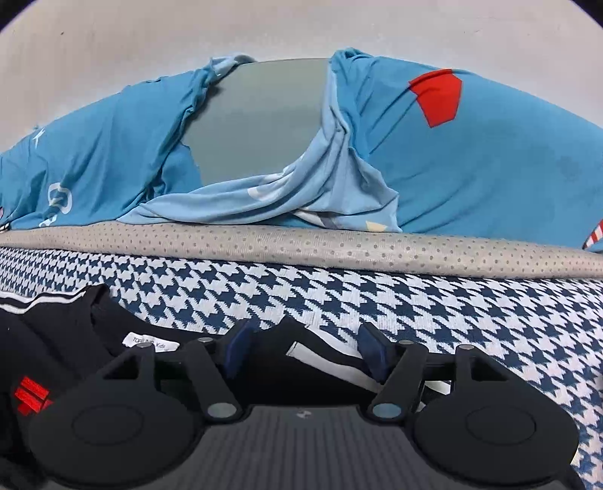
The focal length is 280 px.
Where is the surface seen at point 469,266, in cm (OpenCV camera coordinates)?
(13.5, 0.4, 20.0)

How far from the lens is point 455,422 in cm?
4.7

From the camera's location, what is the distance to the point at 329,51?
0.24 metres

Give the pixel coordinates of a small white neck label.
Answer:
(165, 346)

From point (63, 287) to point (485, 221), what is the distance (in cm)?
41.0

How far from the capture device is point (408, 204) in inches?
8.67

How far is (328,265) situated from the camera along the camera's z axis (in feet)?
0.70

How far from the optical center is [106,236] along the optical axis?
247 millimetres

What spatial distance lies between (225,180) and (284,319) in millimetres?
140

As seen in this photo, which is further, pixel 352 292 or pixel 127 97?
pixel 127 97

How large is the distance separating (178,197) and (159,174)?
0.04 metres

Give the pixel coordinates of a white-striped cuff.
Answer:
[319, 360]

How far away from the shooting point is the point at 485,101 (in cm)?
18.3

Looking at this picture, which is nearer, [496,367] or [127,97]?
[496,367]

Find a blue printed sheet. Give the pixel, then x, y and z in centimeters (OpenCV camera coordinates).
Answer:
(490, 170), at (16.6, -8.1, 20.0)

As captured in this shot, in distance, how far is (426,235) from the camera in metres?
0.22

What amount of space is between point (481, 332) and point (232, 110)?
262 millimetres

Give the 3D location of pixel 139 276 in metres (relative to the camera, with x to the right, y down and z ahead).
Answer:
(-0.142, 0.012, 0.215)

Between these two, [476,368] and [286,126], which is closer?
[476,368]

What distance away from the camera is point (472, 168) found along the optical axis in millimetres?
203
